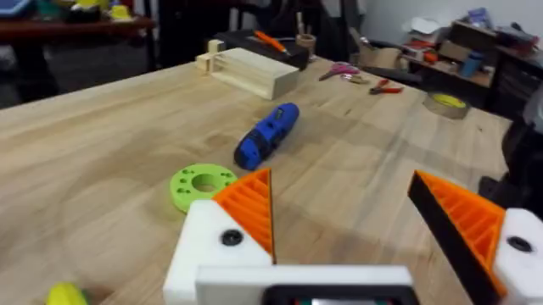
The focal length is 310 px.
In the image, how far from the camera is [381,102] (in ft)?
2.55

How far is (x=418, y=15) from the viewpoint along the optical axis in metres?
2.30

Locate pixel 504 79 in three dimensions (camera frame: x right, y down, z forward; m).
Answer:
(0.918, -0.299, 1.204)

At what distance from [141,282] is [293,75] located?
561 mm

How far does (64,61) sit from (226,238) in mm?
3437

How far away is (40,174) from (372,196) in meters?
0.45

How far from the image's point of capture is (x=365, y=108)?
726 millimetres

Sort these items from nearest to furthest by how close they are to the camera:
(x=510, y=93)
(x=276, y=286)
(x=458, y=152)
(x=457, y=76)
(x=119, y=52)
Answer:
1. (x=276, y=286)
2. (x=458, y=152)
3. (x=510, y=93)
4. (x=457, y=76)
5. (x=119, y=52)

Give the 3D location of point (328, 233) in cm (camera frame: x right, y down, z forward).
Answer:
(7.5, 9.8, 38.9)

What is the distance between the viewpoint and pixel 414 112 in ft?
2.48

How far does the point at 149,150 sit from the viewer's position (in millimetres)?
472

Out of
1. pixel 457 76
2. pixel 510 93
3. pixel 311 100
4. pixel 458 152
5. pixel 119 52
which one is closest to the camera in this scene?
pixel 458 152

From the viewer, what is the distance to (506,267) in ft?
0.33

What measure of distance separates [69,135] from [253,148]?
284 millimetres

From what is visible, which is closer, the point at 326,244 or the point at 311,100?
the point at 326,244

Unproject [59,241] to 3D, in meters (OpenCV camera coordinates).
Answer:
(-0.218, 0.090, 0.321)

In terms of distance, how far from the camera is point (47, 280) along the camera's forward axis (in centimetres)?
28.6

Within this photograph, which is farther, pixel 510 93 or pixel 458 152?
pixel 510 93

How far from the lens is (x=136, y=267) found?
311 millimetres

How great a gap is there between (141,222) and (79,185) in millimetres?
104

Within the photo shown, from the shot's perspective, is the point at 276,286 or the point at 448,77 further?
the point at 448,77

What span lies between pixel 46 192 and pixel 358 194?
1.354 ft

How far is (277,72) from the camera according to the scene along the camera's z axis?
0.69 meters
